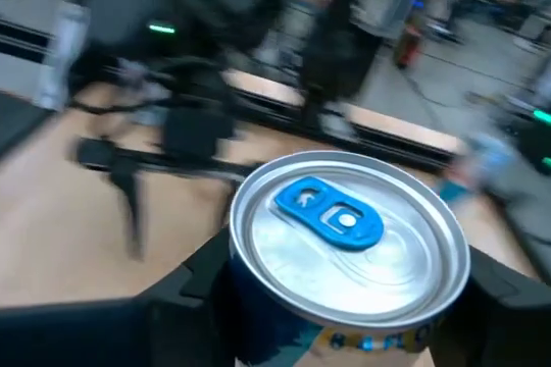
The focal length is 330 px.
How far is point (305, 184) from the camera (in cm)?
8.7
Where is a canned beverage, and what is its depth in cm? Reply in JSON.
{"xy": [487, 157], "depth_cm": 45.4}
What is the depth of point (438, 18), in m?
4.594
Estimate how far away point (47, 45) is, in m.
0.511
